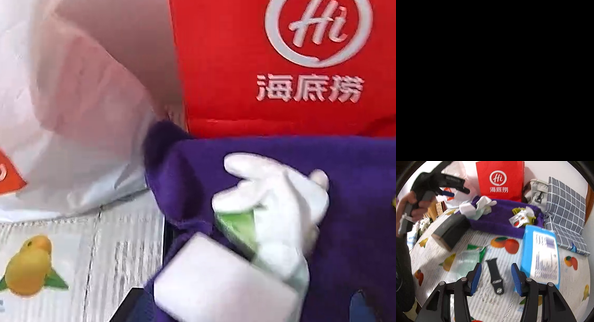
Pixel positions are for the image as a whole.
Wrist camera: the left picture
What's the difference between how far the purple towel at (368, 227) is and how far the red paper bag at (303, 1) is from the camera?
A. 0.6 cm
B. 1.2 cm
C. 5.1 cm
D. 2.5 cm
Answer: C.
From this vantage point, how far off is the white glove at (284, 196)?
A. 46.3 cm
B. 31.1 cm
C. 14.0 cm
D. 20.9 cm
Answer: D.
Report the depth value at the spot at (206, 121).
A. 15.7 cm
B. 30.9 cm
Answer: B.
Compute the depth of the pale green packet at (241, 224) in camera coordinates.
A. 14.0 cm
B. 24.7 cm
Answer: B.
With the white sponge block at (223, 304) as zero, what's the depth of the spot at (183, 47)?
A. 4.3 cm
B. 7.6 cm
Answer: B.
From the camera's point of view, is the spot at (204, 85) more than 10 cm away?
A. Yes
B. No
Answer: A.
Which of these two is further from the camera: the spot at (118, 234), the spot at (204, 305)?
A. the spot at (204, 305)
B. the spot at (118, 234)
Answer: B.
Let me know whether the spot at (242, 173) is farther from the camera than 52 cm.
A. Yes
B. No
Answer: B.
